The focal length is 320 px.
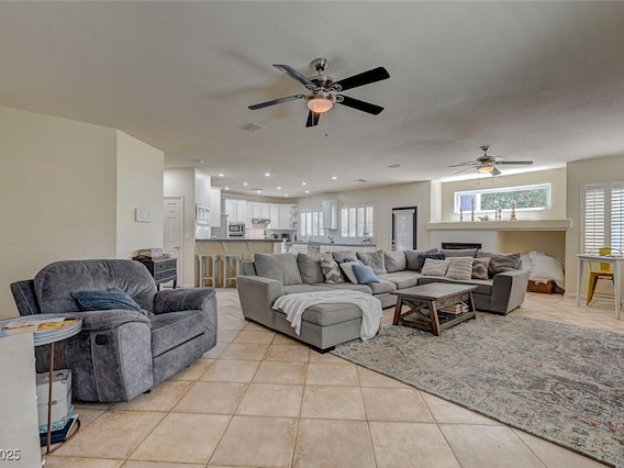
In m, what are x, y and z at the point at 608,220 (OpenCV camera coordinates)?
(5.17, -0.24, 5.56)

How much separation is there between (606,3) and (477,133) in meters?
2.52

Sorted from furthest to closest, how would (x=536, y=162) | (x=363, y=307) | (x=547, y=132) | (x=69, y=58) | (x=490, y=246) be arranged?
1. (x=490, y=246)
2. (x=536, y=162)
3. (x=547, y=132)
4. (x=363, y=307)
5. (x=69, y=58)

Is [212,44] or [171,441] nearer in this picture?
[171,441]

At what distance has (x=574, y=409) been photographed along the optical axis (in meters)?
2.12

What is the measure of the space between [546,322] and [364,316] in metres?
2.65

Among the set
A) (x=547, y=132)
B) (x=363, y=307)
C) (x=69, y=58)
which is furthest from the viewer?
(x=547, y=132)

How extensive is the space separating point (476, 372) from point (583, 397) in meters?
0.68

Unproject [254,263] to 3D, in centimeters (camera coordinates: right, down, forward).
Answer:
(-78, 39, 428)

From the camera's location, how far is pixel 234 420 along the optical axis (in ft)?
6.49

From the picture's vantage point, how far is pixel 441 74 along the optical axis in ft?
9.01

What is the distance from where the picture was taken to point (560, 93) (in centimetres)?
311

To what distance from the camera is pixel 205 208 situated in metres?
7.35

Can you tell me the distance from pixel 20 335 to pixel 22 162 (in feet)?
10.4

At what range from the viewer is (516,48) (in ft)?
7.72

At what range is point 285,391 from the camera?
235 cm

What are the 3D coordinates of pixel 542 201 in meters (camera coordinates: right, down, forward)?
(5.05, -0.71, 6.98)

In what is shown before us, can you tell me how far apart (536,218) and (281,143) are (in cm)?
590

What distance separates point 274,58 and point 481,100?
220cm

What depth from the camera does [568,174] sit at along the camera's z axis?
6.05 m

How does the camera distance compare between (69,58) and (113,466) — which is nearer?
(113,466)

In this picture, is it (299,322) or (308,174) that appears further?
(308,174)

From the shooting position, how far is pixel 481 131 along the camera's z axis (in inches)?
168
